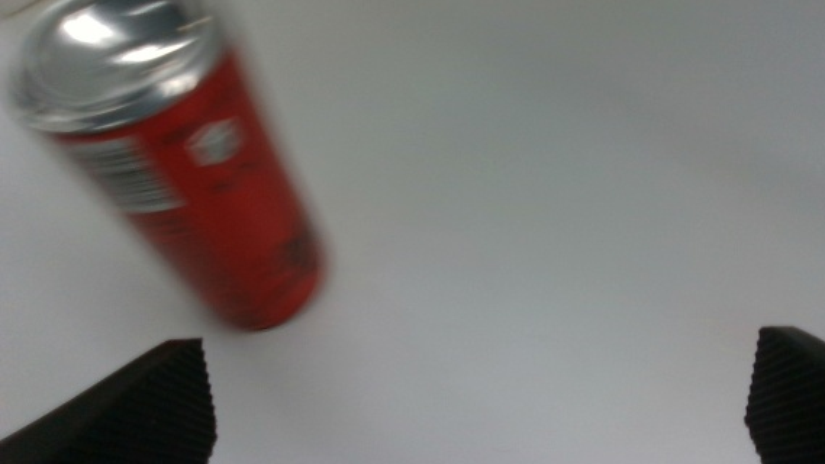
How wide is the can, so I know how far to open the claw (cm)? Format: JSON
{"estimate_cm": 5.8}

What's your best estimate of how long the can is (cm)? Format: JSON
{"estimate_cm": 13.7}

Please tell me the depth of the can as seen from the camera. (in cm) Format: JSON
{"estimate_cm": 20.8}

